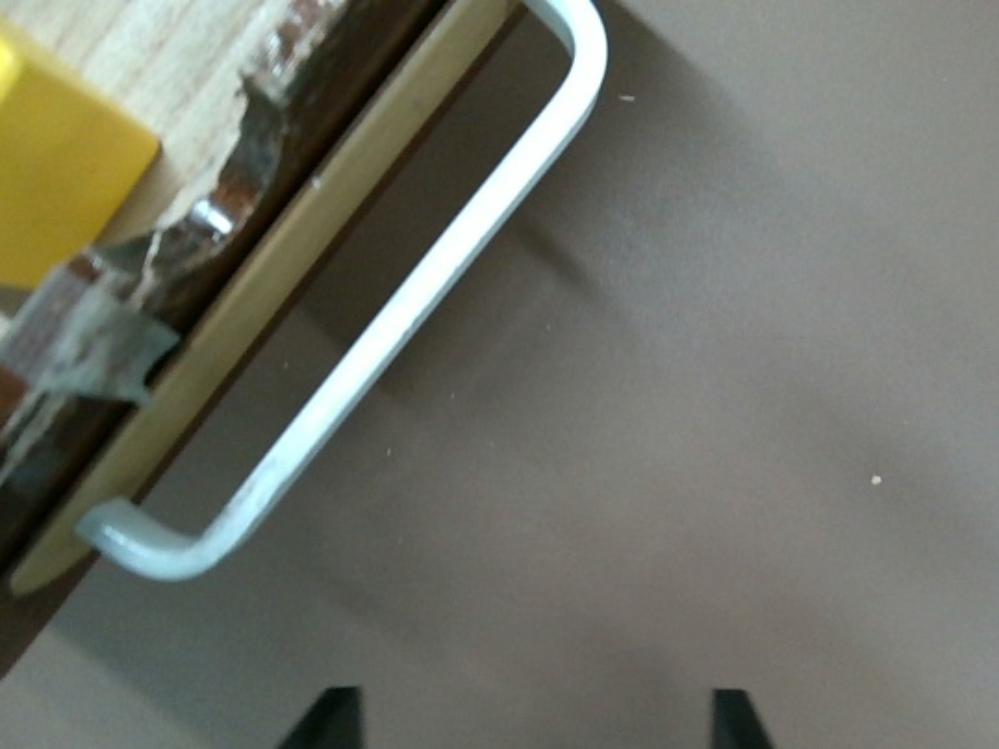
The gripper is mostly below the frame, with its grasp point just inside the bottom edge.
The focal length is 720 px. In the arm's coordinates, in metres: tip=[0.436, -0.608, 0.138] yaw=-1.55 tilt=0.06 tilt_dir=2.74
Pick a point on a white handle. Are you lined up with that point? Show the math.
White handle: at (410, 314)
Going straight down, the gripper lands at: (567, 550)
Gap right in the picture ≈ -0.027 m
Gap up in the picture ≈ 0.094 m
Picture right, in the arm's axes = (cos(yaw), sin(yaw)) = (cos(-1.55), sin(-1.55)) = (0.021, -1.000)
Picture up, in the arm's axes = (-sin(yaw), cos(yaw)) = (1.000, 0.021)
Move = gap right × picture right + gap up × picture up = -0.027 × (0.021, -1.000) + 0.094 × (1.000, 0.021) = (0.093, 0.029) m
Target = tip + move = (0.436, -0.608) + (0.093, 0.029) = (0.529, -0.579) m
Distance to move = √(0.093² + 0.029²) = 0.097 m
Lined up (within 0.02 m)? 0.097 ≥ 0.02, so no
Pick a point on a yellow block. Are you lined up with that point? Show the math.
Yellow block: at (41, 160)
Going straight down, the gripper lands at: (567, 550)
Gap right in the picture ≈ -0.104 m
Gap up in the picture ≈ 0.127 m
Picture right, in the arm's axes = (cos(yaw), sin(yaw)) = (cos(-1.55), sin(-1.55)) = (0.021, -1.000)
Picture up, in the arm's axes = (-sin(yaw), cos(yaw)) = (1.000, 0.021)
Move = gap right × picture right + gap up × picture up = -0.104 × (0.021, -1.000) + 0.127 × (1.000, 0.021) = (0.125, 0.107) m
Target = tip + move = (0.436, -0.608) + (0.125, 0.107) = (0.561, -0.501) m
Distance to move = √(0.125² + 0.107²) = 0.165 m
Lined up (within 0.02 m)? 0.165 ≥ 0.02, so no
